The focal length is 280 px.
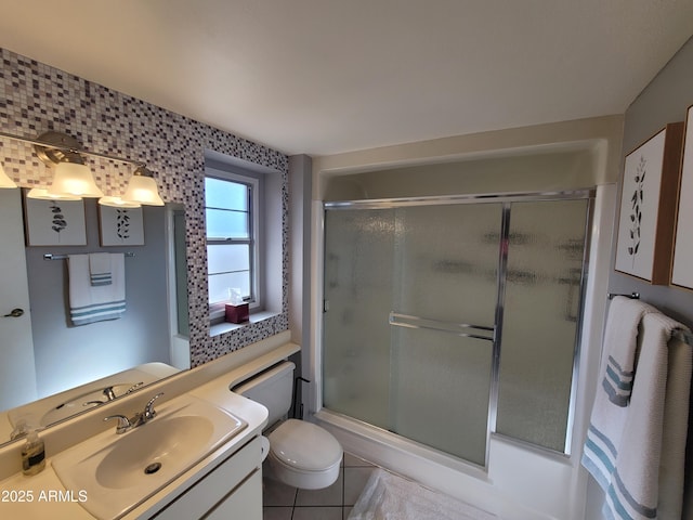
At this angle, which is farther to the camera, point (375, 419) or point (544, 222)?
point (375, 419)

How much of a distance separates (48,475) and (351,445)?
176cm

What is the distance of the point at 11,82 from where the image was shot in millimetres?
954

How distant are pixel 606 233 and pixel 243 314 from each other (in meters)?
2.13

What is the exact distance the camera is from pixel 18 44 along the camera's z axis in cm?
91

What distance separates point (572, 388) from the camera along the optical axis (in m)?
1.54

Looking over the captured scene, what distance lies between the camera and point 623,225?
118cm

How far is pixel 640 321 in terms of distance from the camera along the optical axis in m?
0.93

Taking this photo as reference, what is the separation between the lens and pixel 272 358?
1958 millimetres

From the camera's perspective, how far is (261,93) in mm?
1194

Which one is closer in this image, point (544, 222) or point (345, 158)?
point (544, 222)

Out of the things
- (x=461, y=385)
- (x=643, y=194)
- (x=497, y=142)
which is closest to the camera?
(x=643, y=194)

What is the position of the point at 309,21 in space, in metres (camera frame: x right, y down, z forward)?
(-0.11, -0.67, 0.79)

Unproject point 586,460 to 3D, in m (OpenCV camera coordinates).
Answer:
(1.01, 0.84, 1.17)

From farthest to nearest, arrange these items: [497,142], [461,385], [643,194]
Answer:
[461,385], [497,142], [643,194]

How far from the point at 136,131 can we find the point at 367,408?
2302 millimetres

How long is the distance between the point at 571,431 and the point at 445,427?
72 centimetres

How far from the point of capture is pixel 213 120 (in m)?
1.50

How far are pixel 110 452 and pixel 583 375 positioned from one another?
2211 mm

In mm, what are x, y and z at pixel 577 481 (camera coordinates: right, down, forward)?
(1237, 1185, 1496)

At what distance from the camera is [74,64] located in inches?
40.1

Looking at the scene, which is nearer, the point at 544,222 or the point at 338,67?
the point at 338,67

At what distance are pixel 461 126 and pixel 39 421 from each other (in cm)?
227
